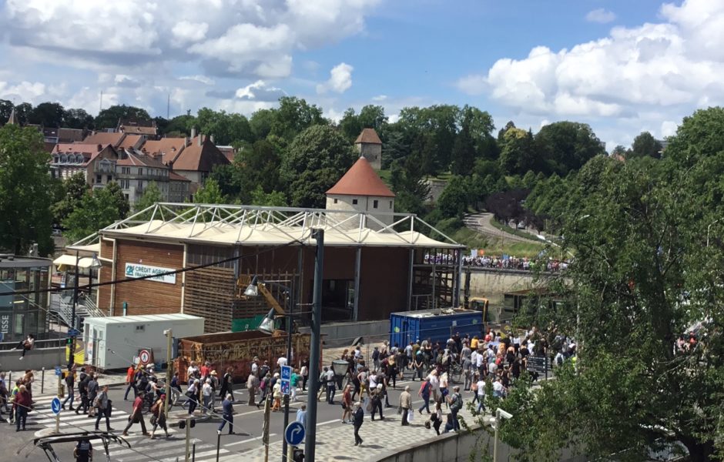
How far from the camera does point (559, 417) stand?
19.9 meters

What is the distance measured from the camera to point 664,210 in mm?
21141

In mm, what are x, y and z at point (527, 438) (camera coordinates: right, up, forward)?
(3672, -4592, 19781)

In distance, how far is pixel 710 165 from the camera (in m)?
62.5

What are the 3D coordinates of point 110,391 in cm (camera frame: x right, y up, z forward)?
(-823, -525, 2925)

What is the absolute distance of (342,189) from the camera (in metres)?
63.3

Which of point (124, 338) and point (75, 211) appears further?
point (75, 211)

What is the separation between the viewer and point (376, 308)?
47.9 meters

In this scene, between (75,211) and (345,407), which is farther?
(75,211)

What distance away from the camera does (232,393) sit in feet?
89.4

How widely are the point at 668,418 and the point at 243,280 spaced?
76.7 feet

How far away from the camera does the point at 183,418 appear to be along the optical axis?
26000 millimetres

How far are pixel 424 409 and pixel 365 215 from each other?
2064 centimetres

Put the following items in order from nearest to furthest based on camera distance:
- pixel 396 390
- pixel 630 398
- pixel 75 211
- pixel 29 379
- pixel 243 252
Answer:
pixel 630 398
pixel 29 379
pixel 396 390
pixel 243 252
pixel 75 211

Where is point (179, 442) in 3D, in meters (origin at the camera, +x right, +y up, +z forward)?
(-4.79, -5.53, 23.41)

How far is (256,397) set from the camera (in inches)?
1143

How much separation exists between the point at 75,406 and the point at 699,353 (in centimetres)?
1780

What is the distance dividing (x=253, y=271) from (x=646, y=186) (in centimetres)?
2319

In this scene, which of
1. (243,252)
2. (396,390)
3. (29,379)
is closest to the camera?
(29,379)

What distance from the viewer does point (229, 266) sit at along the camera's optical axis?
40.7m

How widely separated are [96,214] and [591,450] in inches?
2261

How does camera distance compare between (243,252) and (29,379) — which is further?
(243,252)

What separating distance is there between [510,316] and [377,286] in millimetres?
8957
